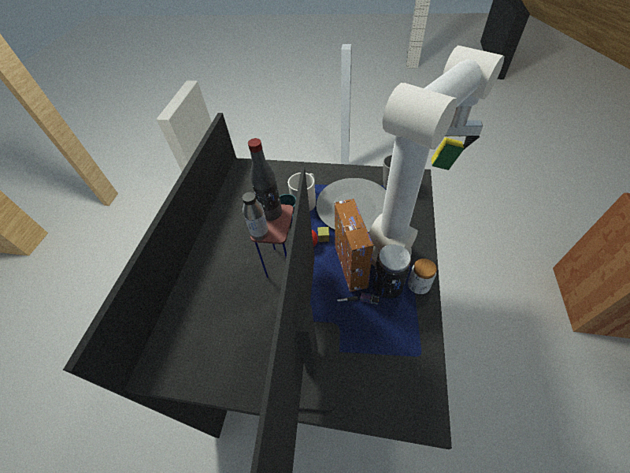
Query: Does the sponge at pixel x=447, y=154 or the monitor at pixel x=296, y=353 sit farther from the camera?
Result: The sponge.
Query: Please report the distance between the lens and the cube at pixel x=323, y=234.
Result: 1066 millimetres.
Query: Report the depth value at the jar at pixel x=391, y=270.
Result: 838 millimetres.
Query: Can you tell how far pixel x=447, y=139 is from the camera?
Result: 1007 millimetres.
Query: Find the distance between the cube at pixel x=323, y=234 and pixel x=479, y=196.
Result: 1711 millimetres.
